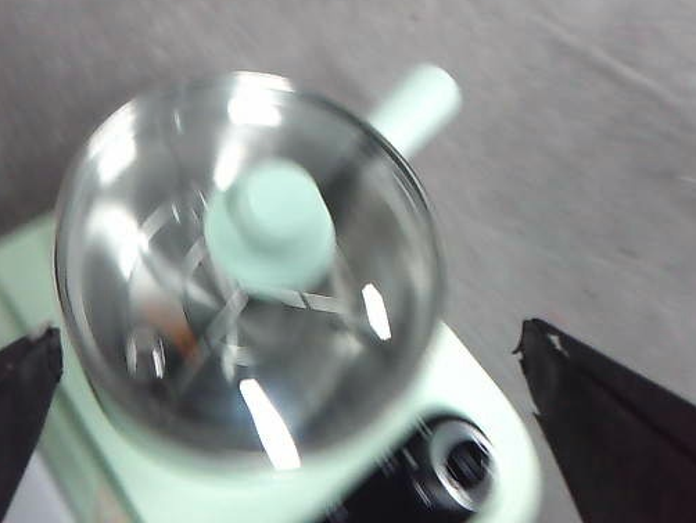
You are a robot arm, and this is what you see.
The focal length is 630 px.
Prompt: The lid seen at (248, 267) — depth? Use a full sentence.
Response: The estimated depth of the lid seen at (248, 267) from the camera is 225 millimeters.

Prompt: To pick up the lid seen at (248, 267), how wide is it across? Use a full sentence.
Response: The real-world width of the lid seen at (248, 267) is close to 156 millimeters.

